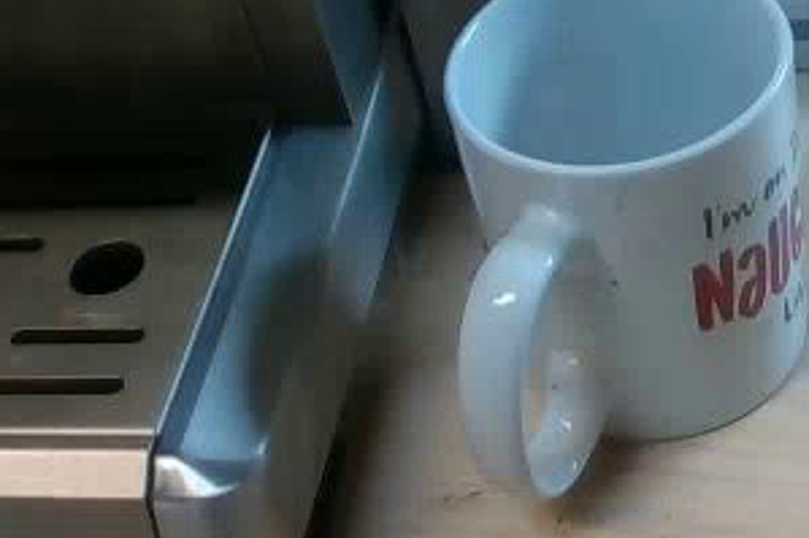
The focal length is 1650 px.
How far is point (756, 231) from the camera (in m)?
0.386
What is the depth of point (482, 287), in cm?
35.8
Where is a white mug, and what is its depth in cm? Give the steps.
Position in the image: (623, 85)
Edge pixels: (484, 229), (803, 214)
Apparent size = sqrt((803 - 484)^2 + (229 - 214)^2) = 319 px
Physical size: about 7.7 cm
Depth = focal length * physical size / apparent size = 1650 * 7.7 / 319 = 39.8 cm
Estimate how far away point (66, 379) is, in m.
0.391
